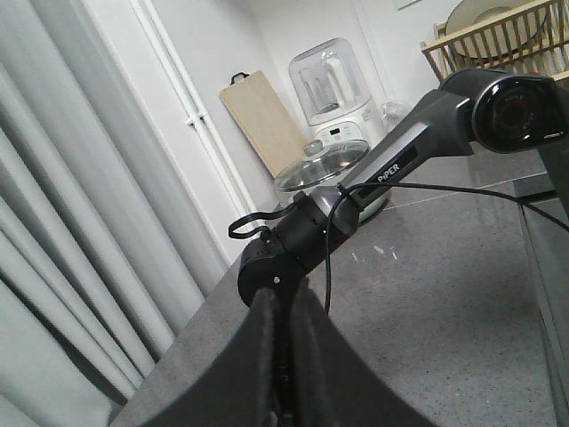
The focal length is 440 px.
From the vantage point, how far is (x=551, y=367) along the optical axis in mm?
464

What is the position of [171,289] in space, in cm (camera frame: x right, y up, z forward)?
(-23.2, -19.0, 89.4)

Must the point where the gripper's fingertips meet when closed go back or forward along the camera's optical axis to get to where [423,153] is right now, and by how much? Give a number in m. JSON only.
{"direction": "forward", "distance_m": 0.261}

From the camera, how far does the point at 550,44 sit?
996 millimetres

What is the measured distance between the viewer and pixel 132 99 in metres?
0.917

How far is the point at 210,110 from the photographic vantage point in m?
1.116

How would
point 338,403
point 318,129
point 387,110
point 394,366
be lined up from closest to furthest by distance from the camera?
1. point 338,403
2. point 394,366
3. point 318,129
4. point 387,110

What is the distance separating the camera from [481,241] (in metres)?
0.717

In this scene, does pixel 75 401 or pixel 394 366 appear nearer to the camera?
pixel 394 366

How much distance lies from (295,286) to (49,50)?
0.657 m

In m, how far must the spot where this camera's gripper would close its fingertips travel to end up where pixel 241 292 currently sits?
0.295

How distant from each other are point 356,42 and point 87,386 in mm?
1191

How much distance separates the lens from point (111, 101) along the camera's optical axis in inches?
34.48

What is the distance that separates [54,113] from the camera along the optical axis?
2.565ft

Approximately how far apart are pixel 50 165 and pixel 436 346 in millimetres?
646

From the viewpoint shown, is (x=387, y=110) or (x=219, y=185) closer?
(x=219, y=185)

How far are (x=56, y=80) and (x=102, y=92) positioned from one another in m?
0.096

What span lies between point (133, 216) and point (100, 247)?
0.331 feet

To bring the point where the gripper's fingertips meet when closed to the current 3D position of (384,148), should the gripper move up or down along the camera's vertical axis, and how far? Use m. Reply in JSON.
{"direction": "up", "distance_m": 0.076}

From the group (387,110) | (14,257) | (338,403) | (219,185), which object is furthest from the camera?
(387,110)

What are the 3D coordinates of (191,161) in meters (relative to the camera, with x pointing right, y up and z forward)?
(-0.217, 0.080, 1.018)

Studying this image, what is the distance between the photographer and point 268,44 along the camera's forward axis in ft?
5.017

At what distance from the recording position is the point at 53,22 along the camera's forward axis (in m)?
0.814

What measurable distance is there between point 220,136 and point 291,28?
0.572 meters

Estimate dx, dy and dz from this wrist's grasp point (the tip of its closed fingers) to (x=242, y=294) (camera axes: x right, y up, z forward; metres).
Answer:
(-0.039, -0.057, 0.287)

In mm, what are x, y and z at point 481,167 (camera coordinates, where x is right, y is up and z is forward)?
(423, 61, 952)
